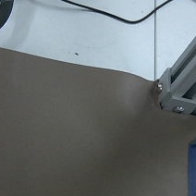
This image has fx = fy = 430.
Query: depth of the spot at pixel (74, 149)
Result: 34.0cm
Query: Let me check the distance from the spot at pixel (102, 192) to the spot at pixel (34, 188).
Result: 5.1cm
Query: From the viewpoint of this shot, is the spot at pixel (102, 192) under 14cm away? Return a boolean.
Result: False
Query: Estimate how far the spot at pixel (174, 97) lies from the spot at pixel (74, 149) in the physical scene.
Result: 9.4cm
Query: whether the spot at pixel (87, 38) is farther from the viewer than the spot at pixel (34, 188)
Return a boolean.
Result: True
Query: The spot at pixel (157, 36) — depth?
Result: 56.8cm
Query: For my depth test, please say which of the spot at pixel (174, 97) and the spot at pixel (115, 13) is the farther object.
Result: The spot at pixel (115, 13)
